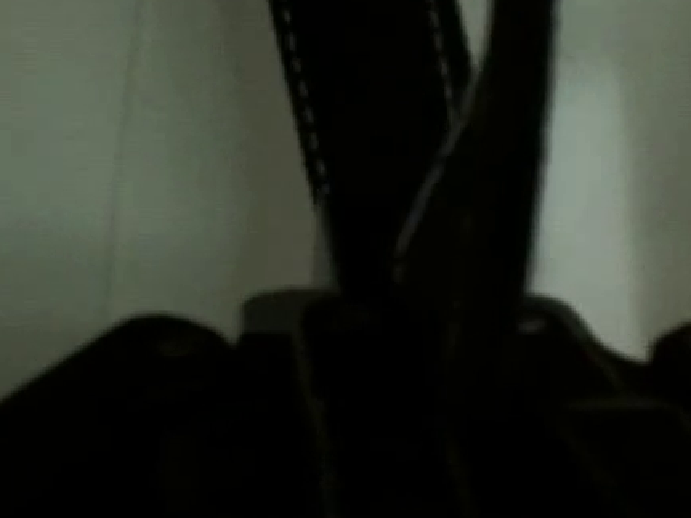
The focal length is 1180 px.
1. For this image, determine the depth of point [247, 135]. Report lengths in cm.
~24.0 centimeters.
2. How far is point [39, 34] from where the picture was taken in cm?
~22.9 centimeters.
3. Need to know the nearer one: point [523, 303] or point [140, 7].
Point [523, 303].
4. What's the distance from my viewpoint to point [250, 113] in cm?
~24.1 centimeters.
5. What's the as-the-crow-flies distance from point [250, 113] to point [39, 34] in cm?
~4.6 centimeters.
